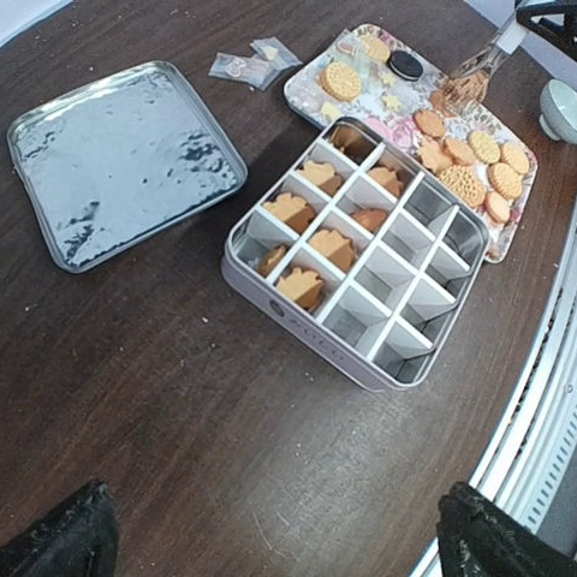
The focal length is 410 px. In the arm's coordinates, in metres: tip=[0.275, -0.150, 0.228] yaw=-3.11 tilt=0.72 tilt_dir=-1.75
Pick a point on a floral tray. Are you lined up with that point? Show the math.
Floral tray: at (387, 102)
Spot straight below the gripper: (226, 443)
Offset right in the image: about 0.166 m
Offset up in the image: about 0.359 m
Image right, in the arm's axes = (cos(yaw), sin(yaw)) = (cos(-3.11), sin(-3.11)) = (-1.000, -0.032)
Image up, in the arm's axes = (-sin(yaw), cos(yaw)) = (0.032, -1.000)
Move = offset right * image right + offset up * image up = 0.166 * (-1.000, -0.032) + 0.359 * (0.032, -1.000) = (-0.155, -0.364) m
New position = tip + move = (0.275, -0.150) + (-0.155, -0.364) = (0.120, -0.514) m
Distance to move = sqrt((-0.155)^2 + (-0.364)^2) = 0.396 m
Lined up (within 0.02 m)? 0.396 >= 0.02, so no
